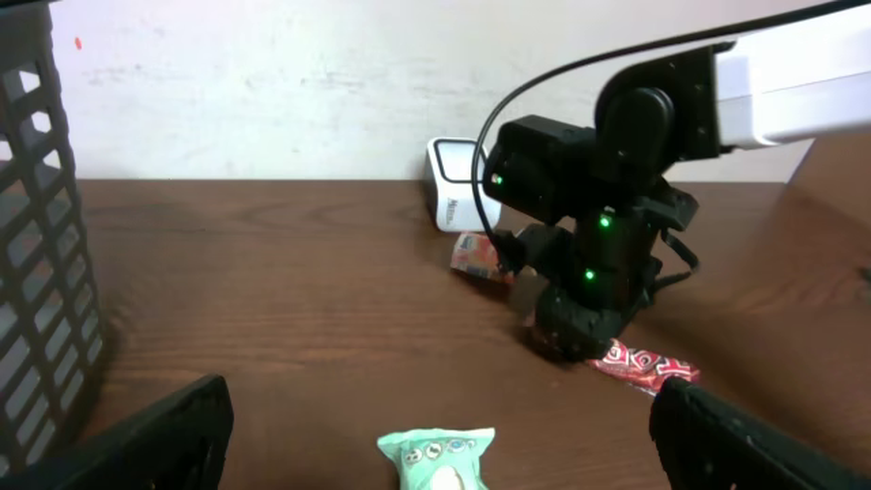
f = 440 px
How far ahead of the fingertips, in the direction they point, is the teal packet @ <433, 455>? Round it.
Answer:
Something like 14cm.
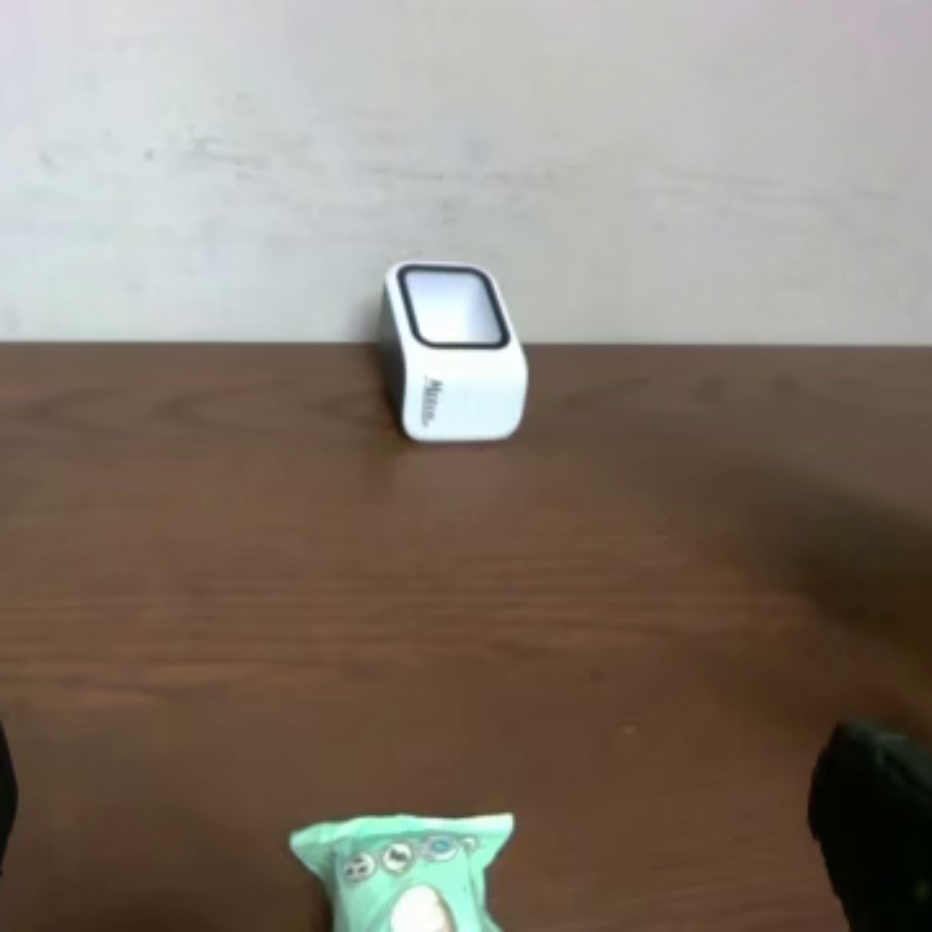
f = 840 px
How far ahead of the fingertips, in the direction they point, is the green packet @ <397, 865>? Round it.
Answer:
Something like 14cm.
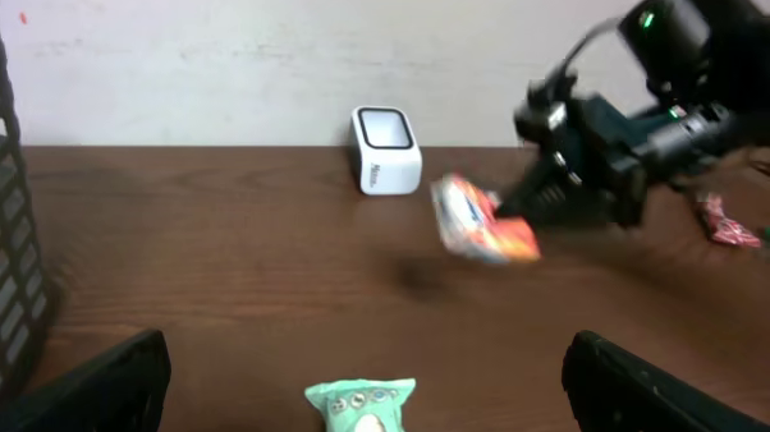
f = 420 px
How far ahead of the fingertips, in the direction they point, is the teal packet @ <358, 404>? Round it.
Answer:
Something like 14cm.
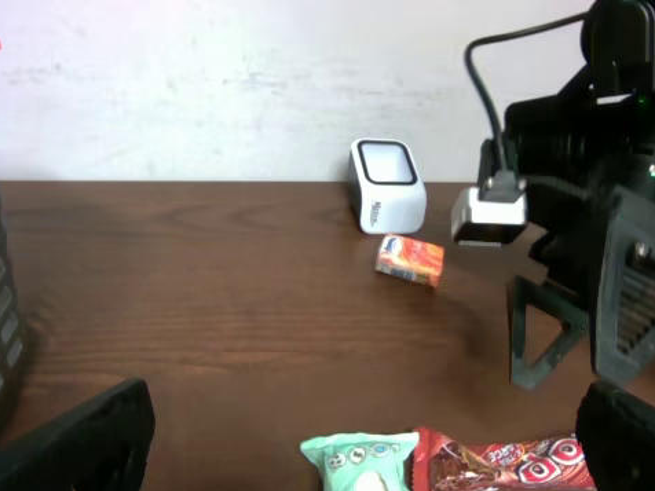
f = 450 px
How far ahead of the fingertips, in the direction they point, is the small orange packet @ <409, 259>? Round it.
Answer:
Something like 39cm.
